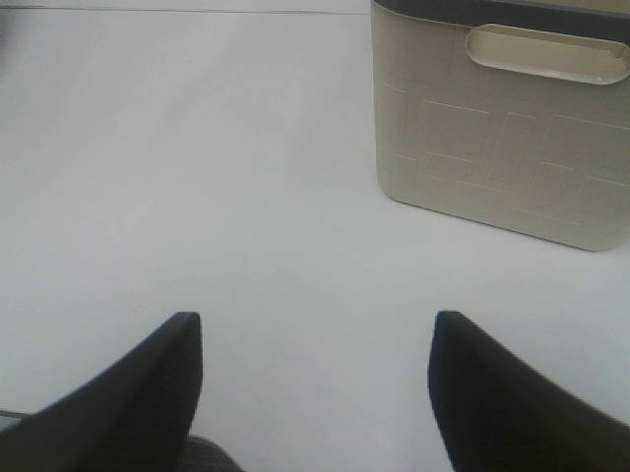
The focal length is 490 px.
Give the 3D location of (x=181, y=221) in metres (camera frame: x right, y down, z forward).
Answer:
(-0.126, 0.003, 0.467)

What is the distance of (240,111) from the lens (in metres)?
0.57

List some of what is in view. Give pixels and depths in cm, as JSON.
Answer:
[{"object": "beige bin", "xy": [501, 128], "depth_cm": 34.1}]

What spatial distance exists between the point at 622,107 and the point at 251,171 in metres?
0.33

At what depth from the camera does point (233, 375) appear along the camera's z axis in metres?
0.36

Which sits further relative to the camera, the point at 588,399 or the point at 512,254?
the point at 512,254

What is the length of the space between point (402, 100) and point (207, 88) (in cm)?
32.3

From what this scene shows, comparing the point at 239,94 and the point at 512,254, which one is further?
the point at 239,94

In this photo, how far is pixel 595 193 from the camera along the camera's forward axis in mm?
356

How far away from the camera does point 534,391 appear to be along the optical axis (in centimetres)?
8.2

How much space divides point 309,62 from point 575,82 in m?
0.39

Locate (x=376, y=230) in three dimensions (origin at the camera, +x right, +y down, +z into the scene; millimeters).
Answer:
(56, 10, 445)

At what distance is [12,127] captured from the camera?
1.887 ft

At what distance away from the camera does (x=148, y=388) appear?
0.280 feet

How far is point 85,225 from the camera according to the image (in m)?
0.47

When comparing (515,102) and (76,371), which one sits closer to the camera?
(515,102)

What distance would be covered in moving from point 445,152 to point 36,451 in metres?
0.36

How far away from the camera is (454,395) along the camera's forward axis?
104 mm
